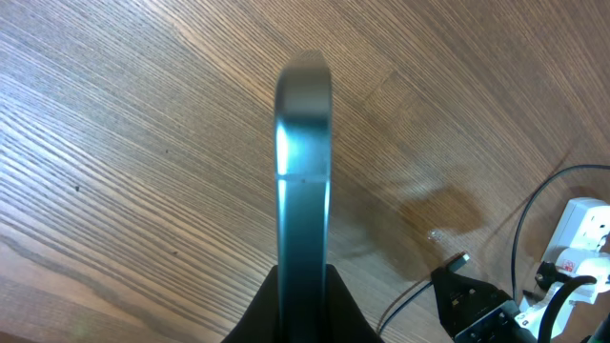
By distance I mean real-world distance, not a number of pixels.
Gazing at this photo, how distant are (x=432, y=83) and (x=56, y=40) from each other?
12.39 inches

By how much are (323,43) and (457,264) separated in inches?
12.08

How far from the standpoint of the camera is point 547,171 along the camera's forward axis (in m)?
0.363

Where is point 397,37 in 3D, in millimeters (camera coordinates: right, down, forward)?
(83, -121, 275)

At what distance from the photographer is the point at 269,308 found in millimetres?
66

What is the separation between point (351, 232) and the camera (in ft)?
1.115

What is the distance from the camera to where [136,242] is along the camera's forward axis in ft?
0.970

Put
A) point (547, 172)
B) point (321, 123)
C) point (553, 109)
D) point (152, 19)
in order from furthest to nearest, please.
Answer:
point (547, 172)
point (553, 109)
point (152, 19)
point (321, 123)

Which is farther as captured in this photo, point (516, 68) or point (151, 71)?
point (516, 68)

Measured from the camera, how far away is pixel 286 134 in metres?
0.056

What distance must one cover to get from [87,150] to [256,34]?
0.172m

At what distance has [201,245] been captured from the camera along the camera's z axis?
31.0 cm

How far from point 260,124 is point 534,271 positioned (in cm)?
42.5

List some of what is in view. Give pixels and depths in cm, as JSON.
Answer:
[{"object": "phone", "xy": [304, 163], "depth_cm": 5.8}, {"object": "white socket", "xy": [582, 224], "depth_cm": 36.8}]

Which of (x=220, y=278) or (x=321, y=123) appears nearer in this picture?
(x=321, y=123)

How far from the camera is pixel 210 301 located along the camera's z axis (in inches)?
13.26

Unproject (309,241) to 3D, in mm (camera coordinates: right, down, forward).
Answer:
(1, 14, 63)

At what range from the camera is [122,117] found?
25.4 cm
